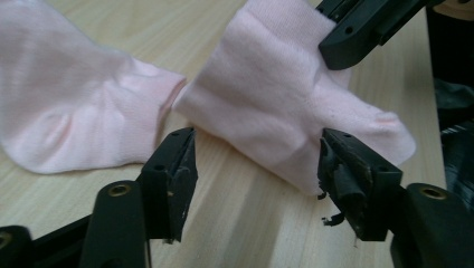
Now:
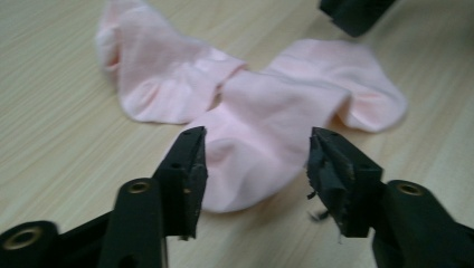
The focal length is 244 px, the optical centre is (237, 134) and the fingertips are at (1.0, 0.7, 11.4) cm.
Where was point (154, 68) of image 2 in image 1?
[60, 92]
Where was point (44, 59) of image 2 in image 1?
out of view
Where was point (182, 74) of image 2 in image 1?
[106, 96]
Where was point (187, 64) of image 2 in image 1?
[110, 82]
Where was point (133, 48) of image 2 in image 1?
[20, 64]
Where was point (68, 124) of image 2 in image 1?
out of view
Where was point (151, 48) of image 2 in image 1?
[52, 63]
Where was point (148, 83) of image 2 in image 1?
[51, 114]
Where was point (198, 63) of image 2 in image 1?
[125, 80]
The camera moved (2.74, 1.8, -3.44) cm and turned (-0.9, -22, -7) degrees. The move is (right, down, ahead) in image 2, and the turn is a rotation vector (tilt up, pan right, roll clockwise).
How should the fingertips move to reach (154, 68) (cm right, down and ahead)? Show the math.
Match in image 1: (60, 92)
Lens distortion: small
Without the rotation = (60, 92) rotated by (0.9, 22, 7) degrees = (181, 82)
Parallax in x = 181 − 154 = 27 px
Pixels from centre = 181 − 237 = -56 px
Depth = (focal length × move right − pixels from centre × move ahead) ÷ parallax = (244 × 2.74 − (-56) × (-3.44)) ÷ 27 = (668.56 − 192.64) ÷ 27 = 475.92 ÷ 27 = 17.6 cm
Right of the camera = (x − centre x) × depth ÷ focal length = (154 − 237) × 17.6 ÷ 244 = -6.0 cm
Down from the camera = (y − centre y) × depth ÷ focal length = (68 − 134) × 17.6 ÷ 244 = -4.8 cm
Offset = (right, down, depth) − fingertips = (-6.0, -4.8, 17.6) − (1.0, 0.7, 11.4) = (-7.0, -5.5, 6.2) cm
Would closing now pinch that exact spot? no
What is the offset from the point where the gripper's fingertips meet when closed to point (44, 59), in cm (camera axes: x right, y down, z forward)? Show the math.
Match in image 1: out of view, so can't triangulate
Depth ≈ 24.0 cm
Right of the camera ≈ -19.3 cm
Down from the camera ≈ -7.4 cm
Offset = (right, down, depth) − fingertips = (-19.3, -7.4, 24.0) − (1.0, 0.7, 11.4) = (-20.3, -8.1, 12.6) cm
Would closing now pinch that exact spot? no
